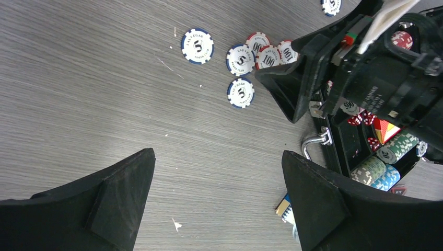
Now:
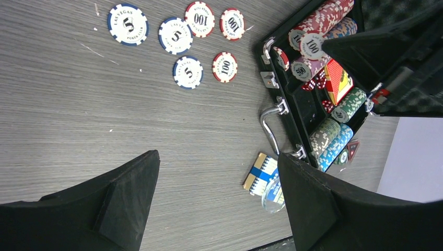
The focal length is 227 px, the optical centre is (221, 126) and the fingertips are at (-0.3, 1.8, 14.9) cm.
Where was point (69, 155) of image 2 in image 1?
[129, 151]
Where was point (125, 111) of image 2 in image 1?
[181, 120]
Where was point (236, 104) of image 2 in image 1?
[280, 129]
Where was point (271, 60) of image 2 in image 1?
[320, 91]
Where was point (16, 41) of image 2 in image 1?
[112, 51]
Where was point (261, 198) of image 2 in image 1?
[292, 227]
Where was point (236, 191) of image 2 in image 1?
[268, 214]
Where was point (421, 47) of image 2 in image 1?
out of view
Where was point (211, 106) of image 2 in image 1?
[256, 127]
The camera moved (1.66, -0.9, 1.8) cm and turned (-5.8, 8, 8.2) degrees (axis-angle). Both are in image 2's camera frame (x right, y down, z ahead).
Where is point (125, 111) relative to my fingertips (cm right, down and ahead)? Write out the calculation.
In image 1: (181, 120)
Lens distortion: small
Corrected for the turn = (181, 120) rotated by (5.8, -8, -8.2) degrees = (145, 105)
Shift in x = 145 - 125 = 20 px
Pixels from centre = 145 - 221 = -76 px
Depth = (focal length * move right - pixels from centre * move ahead) / shift = (227 * 1.66 - (-76) * 1.8) / 20 = (376.82 - (-136.8)) / 20 = 513.62 / 20 = 25.7 cm
Right of the camera ≈ -11.0 cm
Down from the camera ≈ -1.6 cm
From the fingertips = (right, down, depth) - fingertips = (-11.0, -1.6, 25.7) - (-0.3, 1.8, 14.9) = (-10.7, -3.4, 10.8) cm
Between the fingers? no
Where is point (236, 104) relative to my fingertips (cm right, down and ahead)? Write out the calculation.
In image 1: (280, 129)
Lens distortion: small
Corrected for the turn = (280, 129) rotated by (5.8, -8, -8.2) degrees = (246, 100)
Shift in x = 246 - 236 = 10 px
Pixels from centre = 246 - 221 = 25 px
Depth = (focal length * move right - pixels from centre * move ahead) / shift = (227 * 1.66 - 25 * 1.8) / 10 = (376.82 - 45) / 10 = 331.82 / 10 = 33.2 cm
Right of the camera = (x - centre x) * depth / focal length = (236 - 221) * 33.2 / 227 = 2.2 cm
Down from the camera = (y - centre y) * depth / focal length = (104 - 126) * 33.2 / 227 = -3.2 cm
From the fingertips = (right, down, depth) - fingertips = (2.2, -3.2, 33.2) - (-0.3, 1.8, 14.9) = (2.5, -5.0, 18.3) cm
Between the fingers? no
